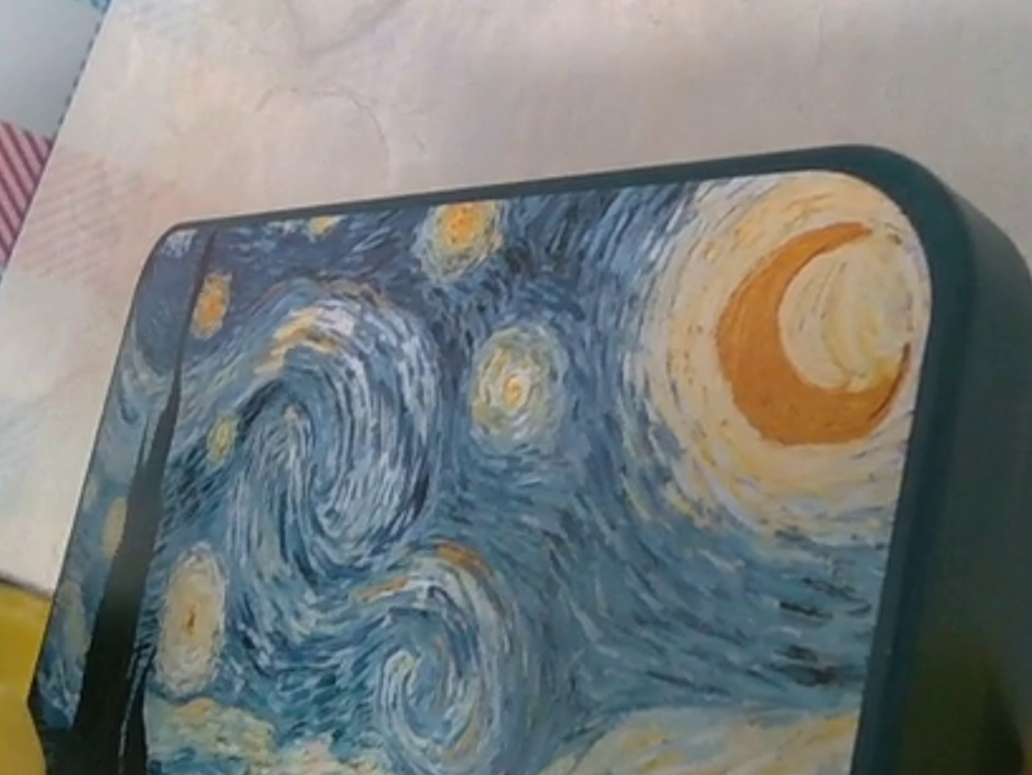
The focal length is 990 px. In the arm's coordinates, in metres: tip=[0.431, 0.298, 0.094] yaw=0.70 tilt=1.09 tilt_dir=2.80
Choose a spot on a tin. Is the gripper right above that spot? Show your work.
Tin: at (553, 586)
Spot straight below the gripper: (556, 734)
Error right in the image ~ 0.000 m
Error up in the image ~ 0.014 m
Image right, in the arm's axes = (cos(yaw), sin(yaw)) = (cos(0.70), sin(0.70)) = (0.765, 0.644)
Image up, in the arm's axes = (-sin(yaw), cos(yaw)) = (-0.644, 0.765)
Move = error right * image right + error up * image up = 0.000 * (0.765, 0.644) + 0.014 * (-0.644, 0.765) = (-0.009, 0.011) m
Target = tip + move = (0.431, 0.298) + (-0.009, 0.011) = (0.422, 0.309) m
Distance to move = sqrt((-0.009)**2 + 0.011**2) = 0.014 m
Lined up (within 0.02 m)? 0.014 < 0.02, so yes
